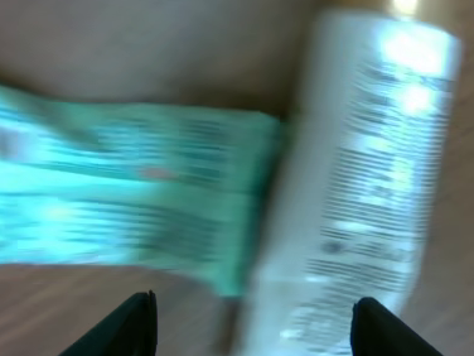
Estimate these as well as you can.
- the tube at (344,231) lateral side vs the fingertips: right
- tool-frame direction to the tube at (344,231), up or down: down
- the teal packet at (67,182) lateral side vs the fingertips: left
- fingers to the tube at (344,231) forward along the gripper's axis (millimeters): 66
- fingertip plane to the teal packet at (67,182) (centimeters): 9.0
